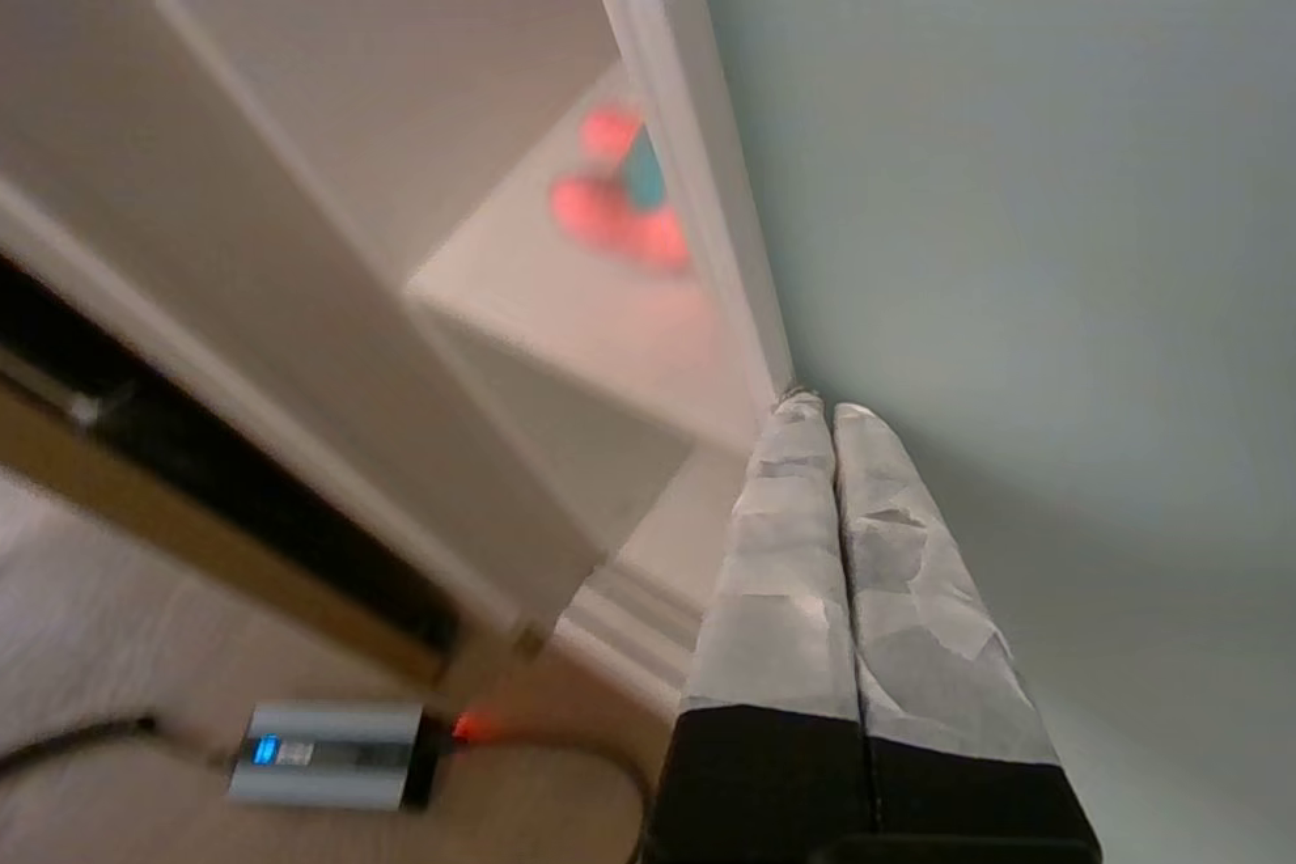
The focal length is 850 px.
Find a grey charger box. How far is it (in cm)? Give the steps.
Position in the image: (331, 754)
Endpoints: (238, 754), (439, 757)
Size in the image = sqrt((439 - 238)^2 + (757 - 754)^2) = 201 px
True size: about 24.1 cm
Distance = focal length * true size / size in the image = 850 * 24.1 / 201 = 101.9 cm
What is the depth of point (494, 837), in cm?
94.1
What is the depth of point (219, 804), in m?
1.019
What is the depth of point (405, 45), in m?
0.522
